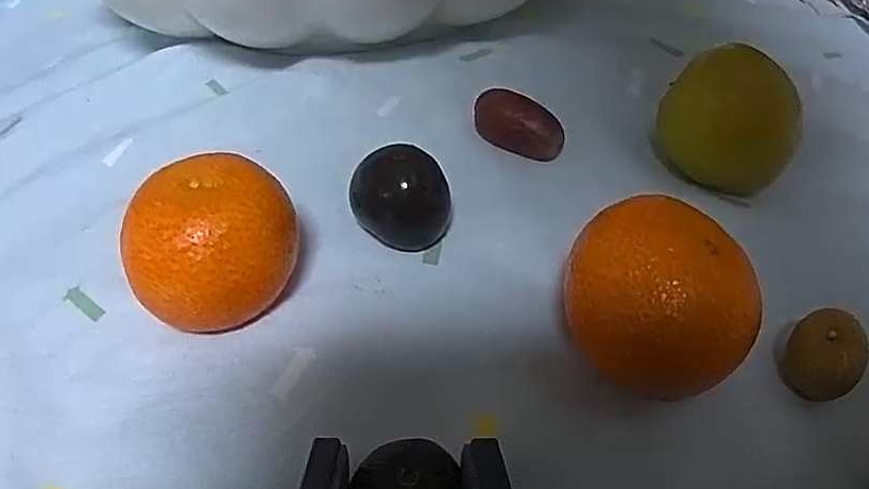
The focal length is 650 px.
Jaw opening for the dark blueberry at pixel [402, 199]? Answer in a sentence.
To grasp the dark blueberry at pixel [402, 199], the gripper must open about 0.029 m.
